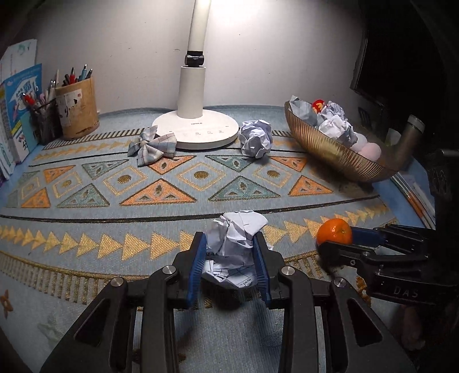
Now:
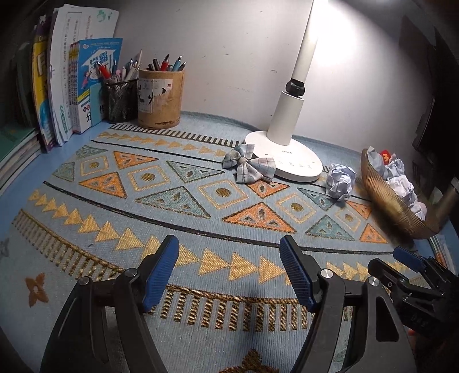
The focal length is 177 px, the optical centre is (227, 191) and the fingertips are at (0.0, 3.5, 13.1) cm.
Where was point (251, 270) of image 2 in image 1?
[142, 247]
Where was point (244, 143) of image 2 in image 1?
[150, 126]
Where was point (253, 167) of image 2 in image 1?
[153, 147]
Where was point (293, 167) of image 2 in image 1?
[200, 136]
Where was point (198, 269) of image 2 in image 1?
[96, 254]
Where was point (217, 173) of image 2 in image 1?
[122, 162]
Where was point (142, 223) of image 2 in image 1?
[60, 224]
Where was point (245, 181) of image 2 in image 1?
[145, 162]
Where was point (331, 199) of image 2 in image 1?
[249, 158]
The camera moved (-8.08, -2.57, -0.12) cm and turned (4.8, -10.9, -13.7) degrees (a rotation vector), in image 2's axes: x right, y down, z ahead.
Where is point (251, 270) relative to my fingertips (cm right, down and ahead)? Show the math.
Match in image 1: (142, 247)
Lens distortion: too large to triangulate
Estimated depth ≈ 14.7 cm
Right of the camera ≈ 2.2 cm
Down from the camera ≈ 7.1 cm
Offset = (right, down, depth) - fingertips = (2.2, 7.1, 14.7) - (0.0, 3.5, 13.1) = (2.2, 3.6, 1.6) cm
Is that point where the fingertips would close? no
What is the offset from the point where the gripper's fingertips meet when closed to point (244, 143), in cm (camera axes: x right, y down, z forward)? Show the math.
Match in image 1: (150, 126)
Lens distortion: too large to triangulate
Estimated depth ≈ 30.5 cm
Right of the camera ≈ 3.0 cm
Down from the camera ≈ -8.6 cm
Offset = (right, down, depth) - fingertips = (3.0, -8.6, 30.5) - (0.0, 3.5, 13.1) = (3.0, -12.1, 17.4) cm
Is that point where the fingertips would close? no
